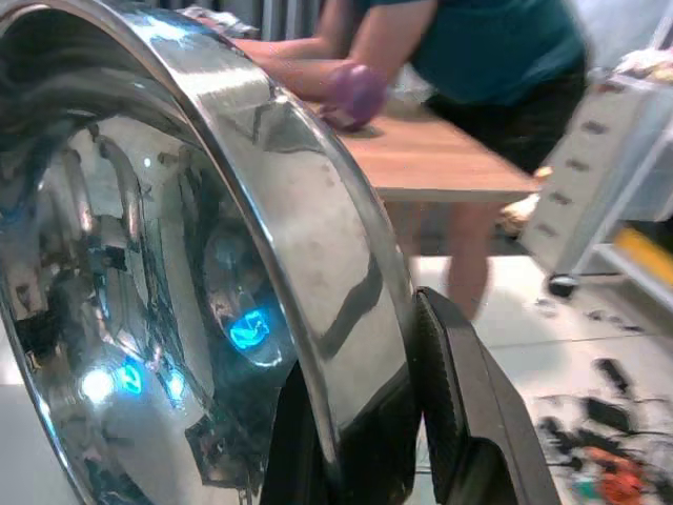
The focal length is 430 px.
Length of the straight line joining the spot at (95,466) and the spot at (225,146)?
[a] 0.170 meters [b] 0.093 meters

a

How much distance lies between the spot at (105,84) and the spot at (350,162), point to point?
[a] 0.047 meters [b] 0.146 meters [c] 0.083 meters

c

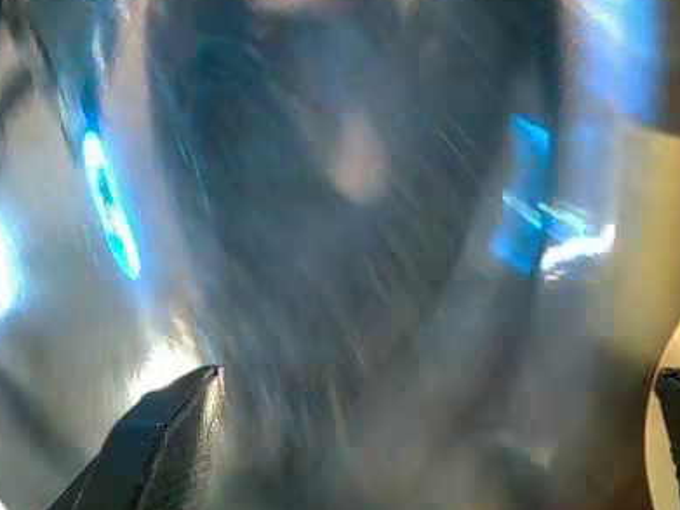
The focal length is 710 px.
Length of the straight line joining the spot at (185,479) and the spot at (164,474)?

0.007 meters

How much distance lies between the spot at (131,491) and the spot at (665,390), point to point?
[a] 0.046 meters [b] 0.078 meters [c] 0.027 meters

b

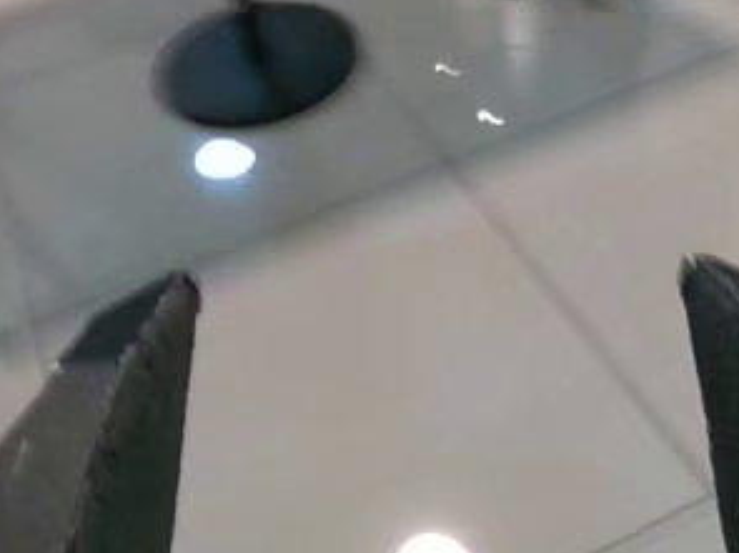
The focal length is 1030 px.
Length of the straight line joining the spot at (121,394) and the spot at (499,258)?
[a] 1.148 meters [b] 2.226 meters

a

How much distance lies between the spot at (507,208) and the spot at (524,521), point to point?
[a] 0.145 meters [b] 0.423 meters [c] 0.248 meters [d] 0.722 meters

b

